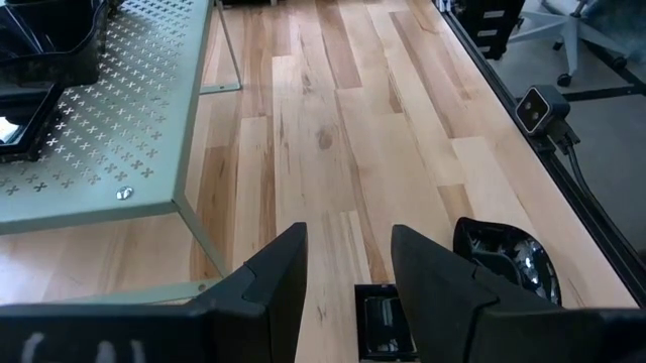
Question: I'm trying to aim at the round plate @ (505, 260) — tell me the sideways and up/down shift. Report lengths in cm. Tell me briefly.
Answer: 15.0 centimeters right and 10.8 centimeters down in the gripper frame.

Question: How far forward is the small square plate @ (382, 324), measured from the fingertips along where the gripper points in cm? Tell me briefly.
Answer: Looks like 11.9 centimeters.

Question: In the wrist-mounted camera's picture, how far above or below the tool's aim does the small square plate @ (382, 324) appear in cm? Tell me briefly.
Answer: Roughly 14.6 centimeters down.

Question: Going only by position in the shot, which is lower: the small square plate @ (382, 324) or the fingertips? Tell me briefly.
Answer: In the shot, the small square plate @ (382, 324) appears lower than the fingertips.

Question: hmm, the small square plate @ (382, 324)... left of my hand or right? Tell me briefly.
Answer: Confirmed: right.

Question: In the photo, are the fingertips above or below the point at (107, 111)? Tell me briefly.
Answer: The fingertips appear below the point at (107, 111) in the photo.

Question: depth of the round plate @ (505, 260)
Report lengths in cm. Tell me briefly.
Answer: Roughly 29.0 centimeters from the viewpoint.

